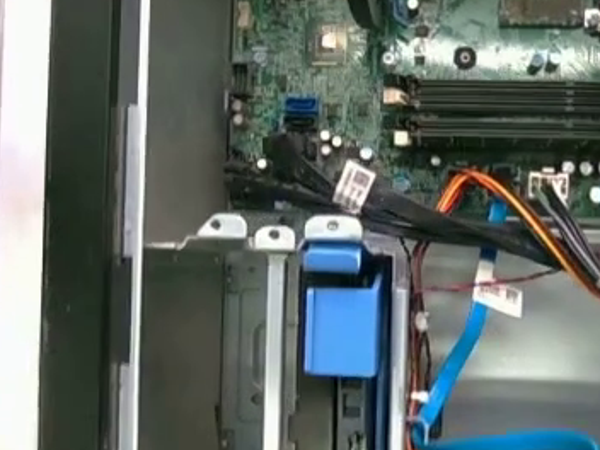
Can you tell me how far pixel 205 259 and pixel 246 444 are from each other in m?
0.107

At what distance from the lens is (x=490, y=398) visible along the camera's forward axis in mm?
345

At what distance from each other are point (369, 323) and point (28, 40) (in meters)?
0.303

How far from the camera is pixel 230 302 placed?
1.219ft

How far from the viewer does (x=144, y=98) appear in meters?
0.208

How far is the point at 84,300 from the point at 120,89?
6.2 centimetres

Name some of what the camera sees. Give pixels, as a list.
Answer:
- looping blue data cable (513, 445)

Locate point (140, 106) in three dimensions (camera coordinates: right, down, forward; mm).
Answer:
(-46, -35, 208)

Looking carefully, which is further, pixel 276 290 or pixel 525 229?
pixel 525 229

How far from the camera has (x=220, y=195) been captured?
343mm

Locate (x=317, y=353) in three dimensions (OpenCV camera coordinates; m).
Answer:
(0.006, 0.039, 0.204)

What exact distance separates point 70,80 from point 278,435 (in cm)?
12.1

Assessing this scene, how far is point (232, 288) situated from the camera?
37.2 centimetres

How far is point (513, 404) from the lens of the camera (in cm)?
34.2

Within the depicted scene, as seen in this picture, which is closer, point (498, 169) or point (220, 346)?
point (498, 169)

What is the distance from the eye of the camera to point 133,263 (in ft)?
0.676

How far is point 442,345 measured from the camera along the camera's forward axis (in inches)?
13.68

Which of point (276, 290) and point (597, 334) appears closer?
point (276, 290)
